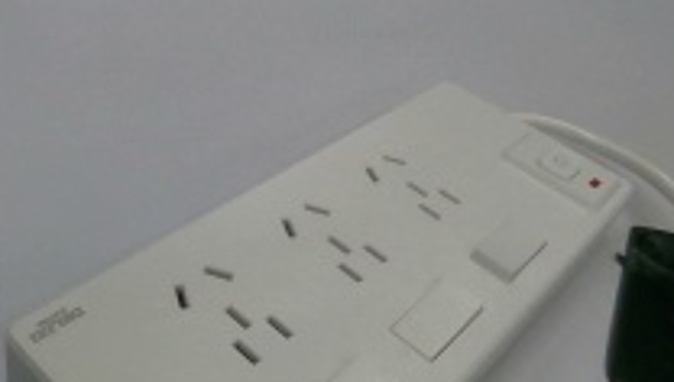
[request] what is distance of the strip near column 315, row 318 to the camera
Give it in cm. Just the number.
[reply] 18.9
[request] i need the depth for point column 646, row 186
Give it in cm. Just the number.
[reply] 32.9
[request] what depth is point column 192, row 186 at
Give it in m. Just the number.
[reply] 0.254
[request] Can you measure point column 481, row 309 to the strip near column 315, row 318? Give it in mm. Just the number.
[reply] 51
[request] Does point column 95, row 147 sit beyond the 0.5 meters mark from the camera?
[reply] no
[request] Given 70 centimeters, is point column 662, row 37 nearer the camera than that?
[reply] yes
